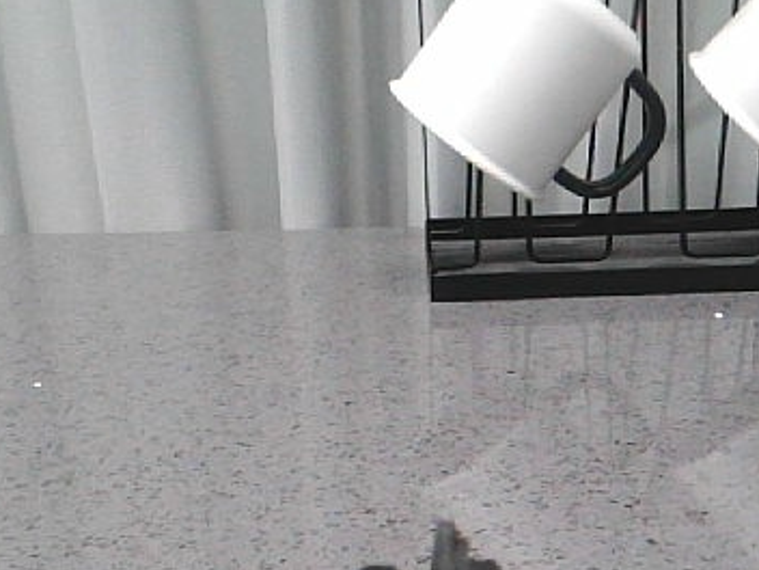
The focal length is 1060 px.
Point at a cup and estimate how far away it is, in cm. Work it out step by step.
Location: (518, 68)
Opposite edges: (445, 13), (646, 164)
Size in pixels = sqrt((646 - 445)**2 + (164 - 13)**2) = 251 px
Actual size ~ 12.4 cm
Distance from the camera = focal length * actual size / size in pixels = 1060 * 12.4 / 251 = 52.4 cm
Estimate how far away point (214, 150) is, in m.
0.695
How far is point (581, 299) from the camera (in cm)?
54.9
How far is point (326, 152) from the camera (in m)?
0.689
